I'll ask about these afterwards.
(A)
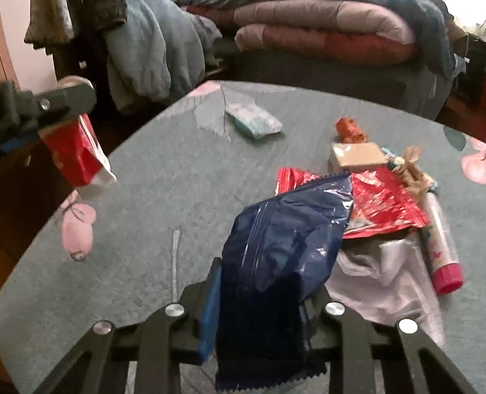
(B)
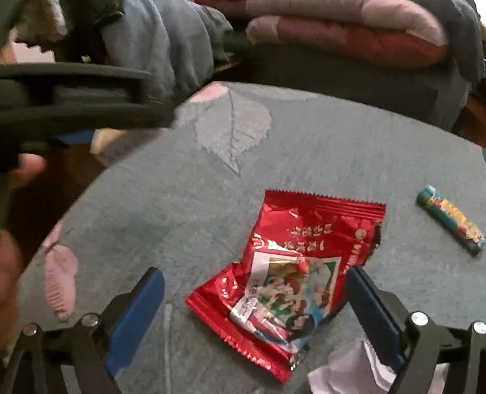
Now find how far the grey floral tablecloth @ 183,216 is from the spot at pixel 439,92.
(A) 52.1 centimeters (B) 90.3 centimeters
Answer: A
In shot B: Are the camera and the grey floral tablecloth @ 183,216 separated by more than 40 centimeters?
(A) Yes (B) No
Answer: B
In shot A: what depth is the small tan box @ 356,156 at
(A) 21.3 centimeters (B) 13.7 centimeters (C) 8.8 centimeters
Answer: A
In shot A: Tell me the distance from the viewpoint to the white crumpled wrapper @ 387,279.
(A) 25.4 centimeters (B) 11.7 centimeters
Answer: B
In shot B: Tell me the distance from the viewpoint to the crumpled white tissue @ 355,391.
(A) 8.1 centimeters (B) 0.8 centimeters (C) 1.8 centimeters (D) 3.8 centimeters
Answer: A
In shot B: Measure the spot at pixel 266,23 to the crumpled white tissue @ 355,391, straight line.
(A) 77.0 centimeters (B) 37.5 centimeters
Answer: A
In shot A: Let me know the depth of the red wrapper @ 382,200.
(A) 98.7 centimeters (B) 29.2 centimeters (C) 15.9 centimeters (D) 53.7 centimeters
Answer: C
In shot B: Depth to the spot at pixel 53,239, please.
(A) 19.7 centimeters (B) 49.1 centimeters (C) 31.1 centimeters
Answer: A
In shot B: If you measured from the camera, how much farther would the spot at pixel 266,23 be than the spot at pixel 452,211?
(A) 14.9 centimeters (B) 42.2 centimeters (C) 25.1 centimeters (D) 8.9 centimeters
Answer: B
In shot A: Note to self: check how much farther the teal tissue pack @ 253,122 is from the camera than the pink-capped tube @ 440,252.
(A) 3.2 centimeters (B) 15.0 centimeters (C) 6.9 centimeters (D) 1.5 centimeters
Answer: B
